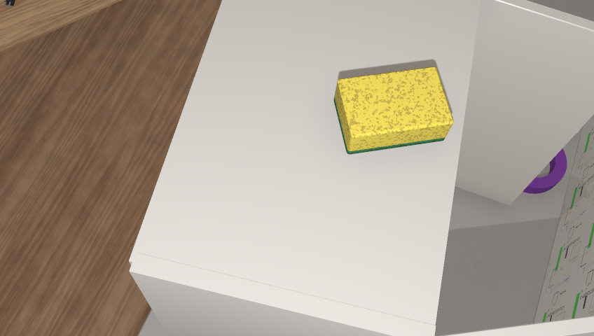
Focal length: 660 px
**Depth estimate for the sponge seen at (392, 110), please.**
Around 62.6 centimetres.

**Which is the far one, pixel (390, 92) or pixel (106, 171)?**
Pixel (106, 171) is the farther one.

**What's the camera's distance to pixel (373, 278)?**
It's 59.5 centimetres away.

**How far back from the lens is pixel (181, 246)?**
About 59.7 centimetres from the camera.

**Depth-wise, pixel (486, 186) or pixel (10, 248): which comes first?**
Going with pixel (486, 186).

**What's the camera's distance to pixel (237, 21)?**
It's 70.7 centimetres away.

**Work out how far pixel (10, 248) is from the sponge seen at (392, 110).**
I'd say 136.9 centimetres.

